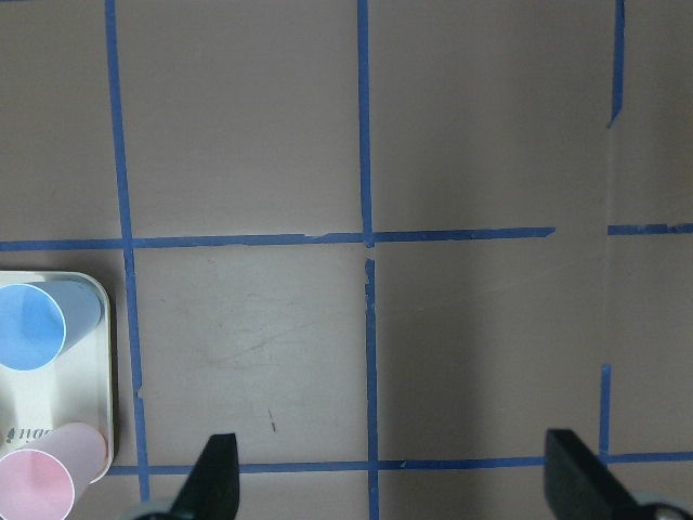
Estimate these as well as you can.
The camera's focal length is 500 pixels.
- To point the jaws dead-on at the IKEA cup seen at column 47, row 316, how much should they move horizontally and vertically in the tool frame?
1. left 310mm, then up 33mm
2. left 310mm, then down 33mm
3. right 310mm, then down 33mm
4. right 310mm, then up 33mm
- 2.
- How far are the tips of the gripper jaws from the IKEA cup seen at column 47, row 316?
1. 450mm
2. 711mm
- 1.
